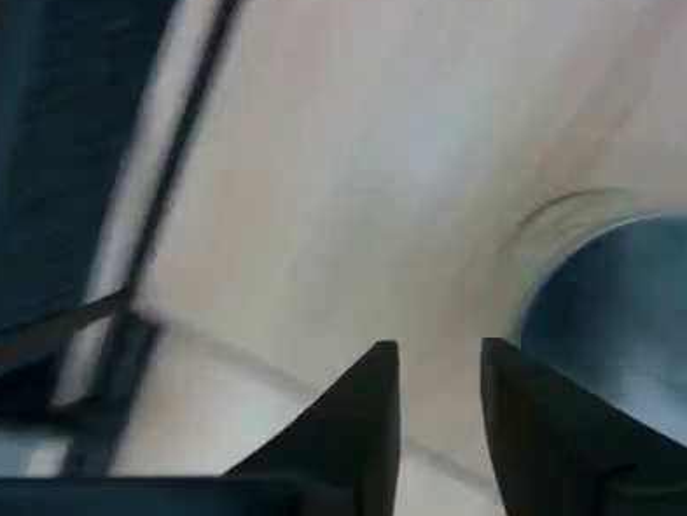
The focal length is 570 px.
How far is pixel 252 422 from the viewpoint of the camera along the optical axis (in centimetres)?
28.8

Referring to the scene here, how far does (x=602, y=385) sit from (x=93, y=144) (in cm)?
54.3

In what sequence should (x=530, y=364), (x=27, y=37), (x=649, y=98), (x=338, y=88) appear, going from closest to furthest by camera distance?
(x=530, y=364), (x=649, y=98), (x=338, y=88), (x=27, y=37)

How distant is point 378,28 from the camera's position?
20.1 cm

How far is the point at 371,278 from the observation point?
215mm

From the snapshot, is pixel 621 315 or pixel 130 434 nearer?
pixel 621 315

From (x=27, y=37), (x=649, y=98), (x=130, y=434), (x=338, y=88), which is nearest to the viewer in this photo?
(x=649, y=98)

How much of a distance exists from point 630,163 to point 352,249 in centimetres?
10.3

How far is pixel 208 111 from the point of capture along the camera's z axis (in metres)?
0.221

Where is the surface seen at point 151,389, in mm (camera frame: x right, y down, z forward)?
(-99, 68, 299)

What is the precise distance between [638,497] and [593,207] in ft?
0.523

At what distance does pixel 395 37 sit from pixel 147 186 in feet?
0.429

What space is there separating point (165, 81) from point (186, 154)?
0.178 feet

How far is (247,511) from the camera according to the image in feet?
0.117

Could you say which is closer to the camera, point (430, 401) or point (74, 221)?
point (430, 401)

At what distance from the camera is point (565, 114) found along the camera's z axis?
0.622 ft

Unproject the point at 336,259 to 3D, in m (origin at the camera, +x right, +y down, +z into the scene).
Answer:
(-0.002, 0.001, 0.218)

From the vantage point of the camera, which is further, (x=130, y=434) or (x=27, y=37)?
(x=27, y=37)

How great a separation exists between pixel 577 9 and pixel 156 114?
18.2 centimetres

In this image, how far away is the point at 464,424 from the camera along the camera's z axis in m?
0.215

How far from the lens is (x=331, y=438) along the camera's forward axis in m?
0.067

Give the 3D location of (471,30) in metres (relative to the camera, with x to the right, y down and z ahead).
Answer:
(0.044, -0.078, 0.193)

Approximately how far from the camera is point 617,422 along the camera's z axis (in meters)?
0.068
